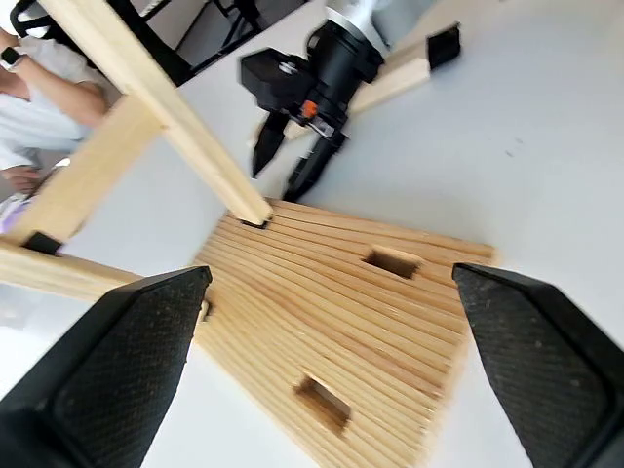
- How far does pixel column 135, row 80 lie from the point of view of this shot in centimetres? Round it. Just the number.
= 17
- Can you tell me which is farther away, pixel column 340, row 165 or pixel column 119, row 51?
= pixel column 340, row 165
- What's the depth to pixel column 57, row 134 in centimetres? Round it. Just the number.
= 91
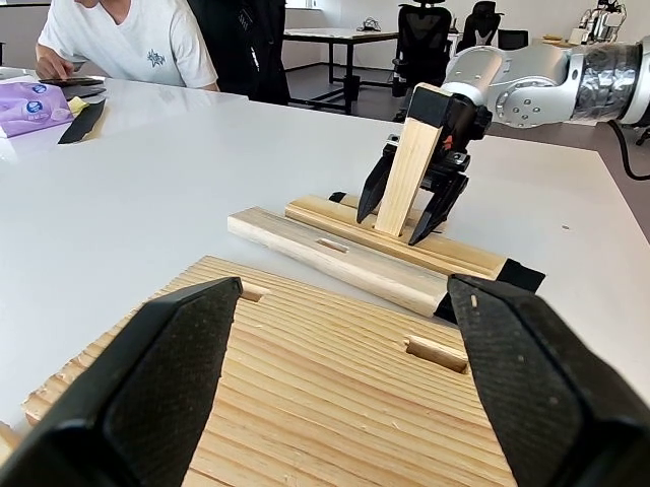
- How far does pixel column 61, row 213 lie from the point of view of this shot in centimetres? Round it. Just the number.
= 34
- Can you tell me which is farther away, pixel column 74, row 254 or pixel column 486, row 450?
= pixel column 74, row 254
- What's the depth to pixel column 184, row 400 in centimetres? Round it. Just the number.
= 7
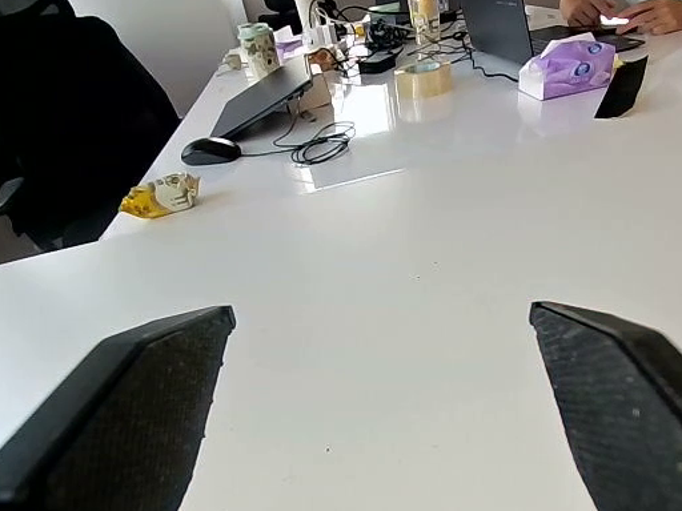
- How far does pixel column 99, row 418 lie from the point of view of this shot in centimetres? Round it. Just the number.
= 6
- Can you tell me which is farther away, pixel column 630, row 105 or pixel column 521, row 241?
= pixel column 630, row 105
- What's the depth to pixel column 454, row 431 in centimetres? Round it. Just the number.
= 25
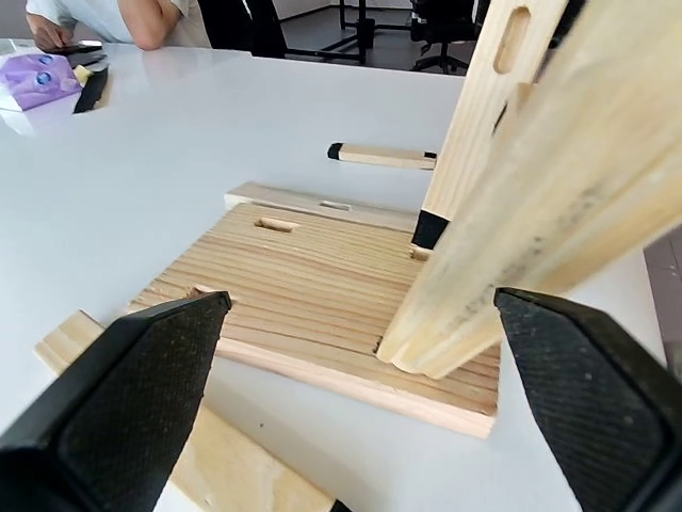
- How far does pixel column 553, row 255 lie from the point of view of this shot in centimetres? Round it. Just the number.
= 10
- Can you tell me which is farther away, pixel column 586, row 475 or pixel column 336, row 377?
= pixel column 336, row 377
- What's the depth to pixel column 501, row 239 in centimetres? Round it. Just the number.
= 10
